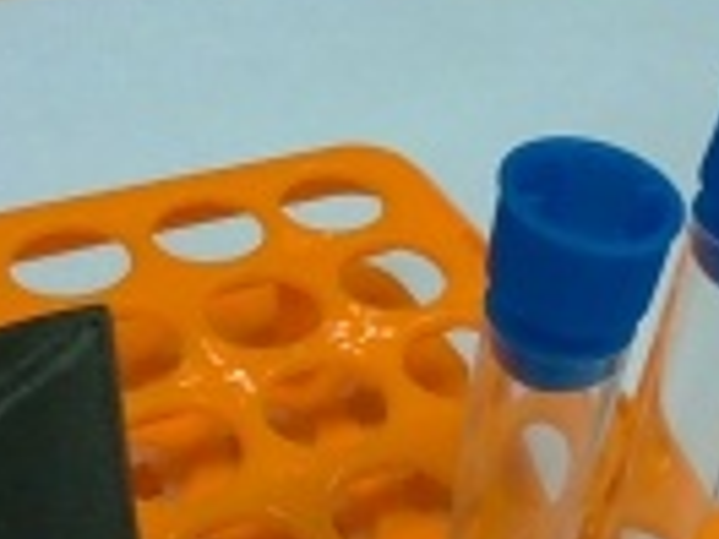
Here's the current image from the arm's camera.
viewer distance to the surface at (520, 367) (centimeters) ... 10.6
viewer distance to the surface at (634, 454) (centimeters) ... 13.8
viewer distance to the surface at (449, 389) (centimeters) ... 18.7
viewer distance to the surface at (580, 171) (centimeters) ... 10.2
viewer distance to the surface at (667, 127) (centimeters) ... 33.6
